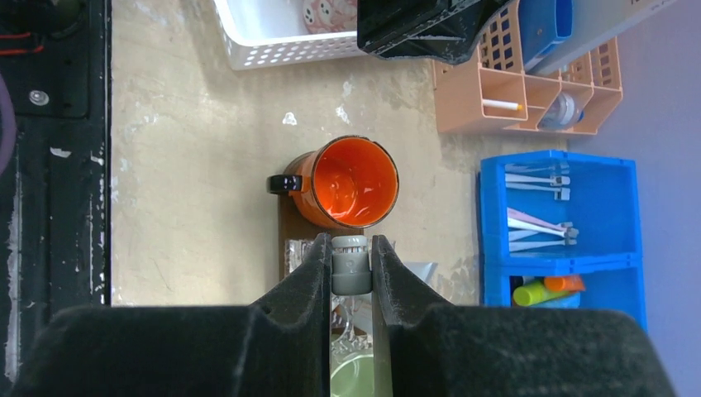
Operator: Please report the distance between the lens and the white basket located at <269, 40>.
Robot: 33.7 cm
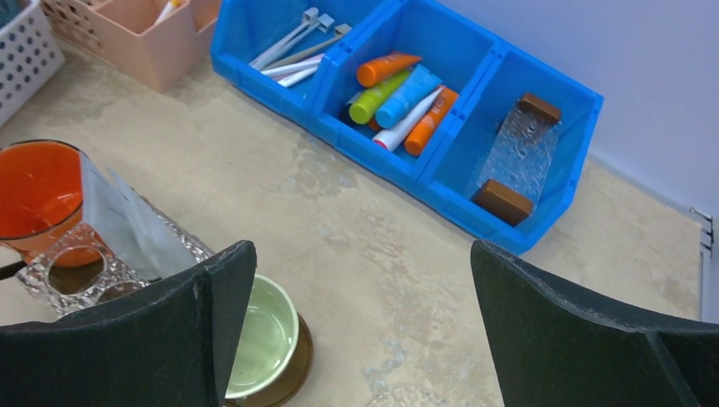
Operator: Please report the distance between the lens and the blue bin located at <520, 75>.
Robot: 50.4 cm
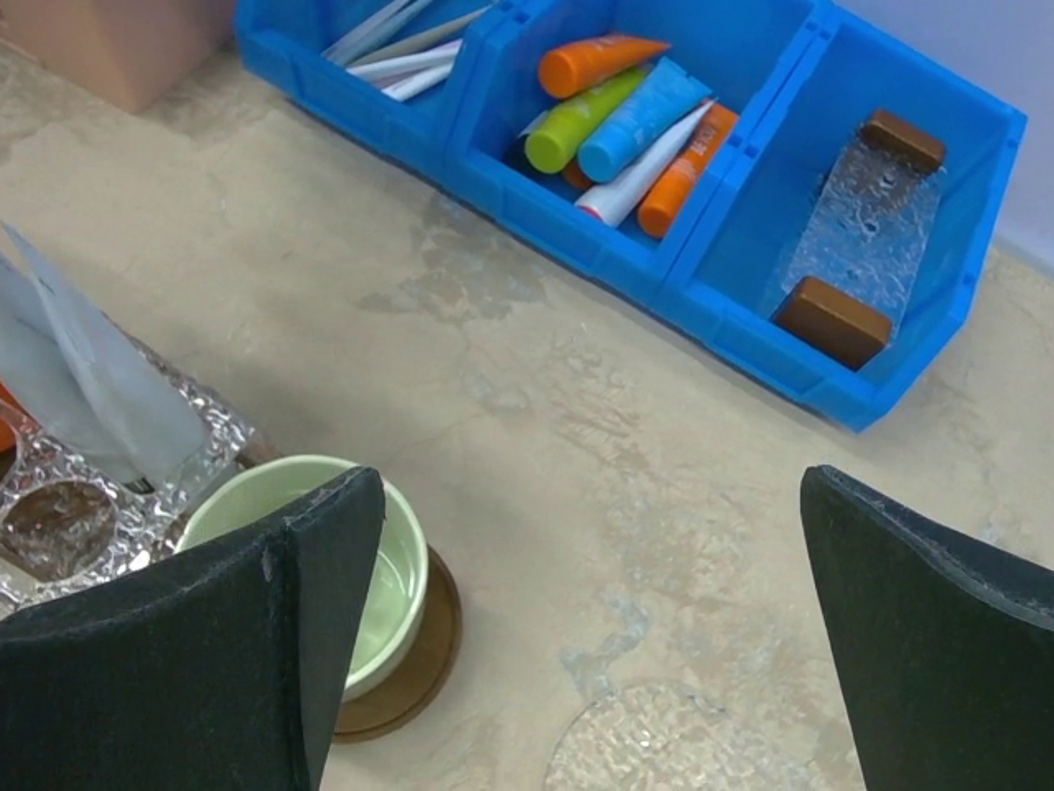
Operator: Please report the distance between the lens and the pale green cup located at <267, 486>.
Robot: 26.9 cm
